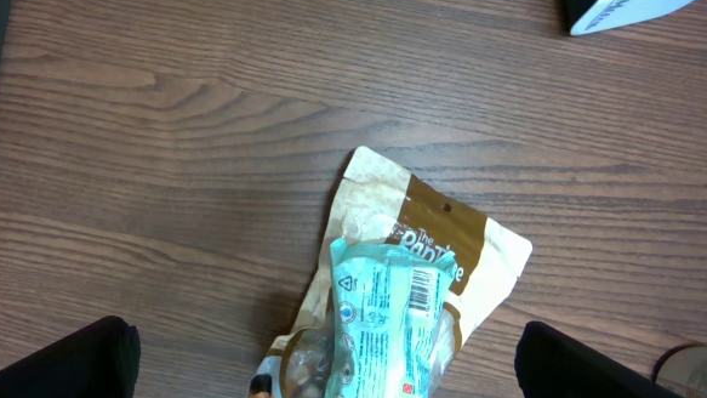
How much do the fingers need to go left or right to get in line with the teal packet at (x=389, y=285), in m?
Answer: Right by 0.04 m
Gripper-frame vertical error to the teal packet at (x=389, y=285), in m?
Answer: Down by 0.08 m
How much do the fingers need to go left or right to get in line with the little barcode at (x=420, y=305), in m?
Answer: Right by 0.06 m
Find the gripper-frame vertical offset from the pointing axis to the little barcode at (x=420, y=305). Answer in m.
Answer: Down by 0.09 m
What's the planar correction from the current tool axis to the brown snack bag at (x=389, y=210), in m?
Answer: Right by 0.05 m, down by 0.05 m
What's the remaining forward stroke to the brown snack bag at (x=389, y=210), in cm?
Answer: 16 cm
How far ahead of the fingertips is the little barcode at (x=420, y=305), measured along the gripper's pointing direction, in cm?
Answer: 12 cm
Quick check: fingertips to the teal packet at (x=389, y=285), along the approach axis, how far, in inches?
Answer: 5 in
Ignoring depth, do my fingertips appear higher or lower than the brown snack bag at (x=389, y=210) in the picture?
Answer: Lower
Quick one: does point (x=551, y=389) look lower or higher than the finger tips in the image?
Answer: Lower
